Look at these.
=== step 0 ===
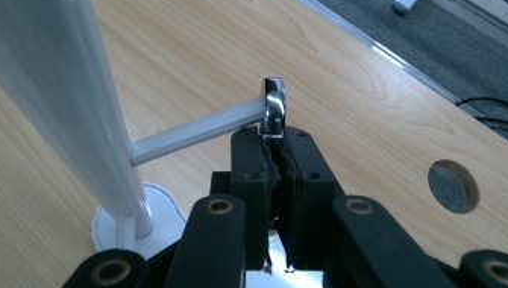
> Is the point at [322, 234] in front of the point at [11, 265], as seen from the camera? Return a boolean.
true
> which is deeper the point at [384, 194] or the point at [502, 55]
the point at [502, 55]
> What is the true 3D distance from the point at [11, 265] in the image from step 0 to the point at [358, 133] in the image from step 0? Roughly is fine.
280 millimetres
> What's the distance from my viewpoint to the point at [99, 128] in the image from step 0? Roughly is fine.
84 millimetres
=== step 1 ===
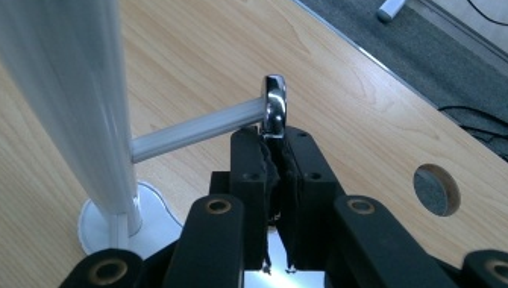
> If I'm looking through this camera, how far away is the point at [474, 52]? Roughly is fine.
1467 millimetres
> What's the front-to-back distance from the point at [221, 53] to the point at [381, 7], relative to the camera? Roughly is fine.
1059 millimetres
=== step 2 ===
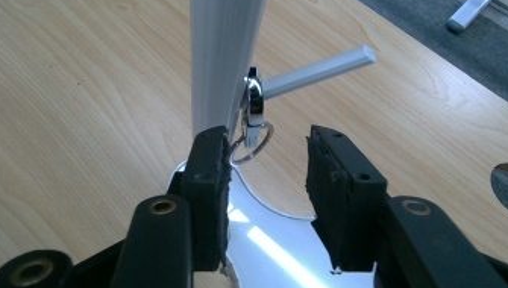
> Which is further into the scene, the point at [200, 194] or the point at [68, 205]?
the point at [68, 205]
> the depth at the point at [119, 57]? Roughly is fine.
293 millimetres
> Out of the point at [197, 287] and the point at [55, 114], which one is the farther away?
the point at [55, 114]
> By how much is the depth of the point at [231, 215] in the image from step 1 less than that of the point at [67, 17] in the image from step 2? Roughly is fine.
236 millimetres
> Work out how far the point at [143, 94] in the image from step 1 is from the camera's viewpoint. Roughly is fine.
265 millimetres
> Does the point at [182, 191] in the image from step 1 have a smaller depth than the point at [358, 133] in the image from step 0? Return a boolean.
true
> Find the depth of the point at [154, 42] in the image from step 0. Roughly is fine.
292 millimetres
